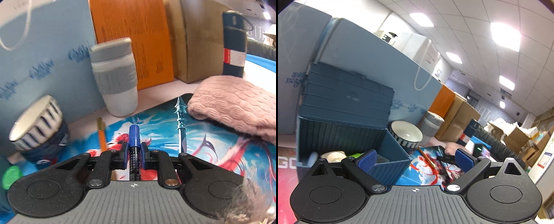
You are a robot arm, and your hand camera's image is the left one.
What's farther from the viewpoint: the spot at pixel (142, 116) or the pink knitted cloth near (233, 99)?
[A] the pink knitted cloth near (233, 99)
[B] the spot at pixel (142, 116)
B
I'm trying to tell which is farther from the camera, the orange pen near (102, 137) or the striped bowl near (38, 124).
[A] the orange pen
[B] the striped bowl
A
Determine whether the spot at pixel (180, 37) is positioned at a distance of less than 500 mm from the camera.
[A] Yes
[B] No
A
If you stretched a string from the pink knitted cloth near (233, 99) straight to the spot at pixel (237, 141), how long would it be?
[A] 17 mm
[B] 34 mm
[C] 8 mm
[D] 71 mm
D
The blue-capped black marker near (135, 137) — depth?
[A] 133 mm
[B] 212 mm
A
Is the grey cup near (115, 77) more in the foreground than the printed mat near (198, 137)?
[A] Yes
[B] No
B
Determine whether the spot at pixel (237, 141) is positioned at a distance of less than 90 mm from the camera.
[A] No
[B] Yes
A
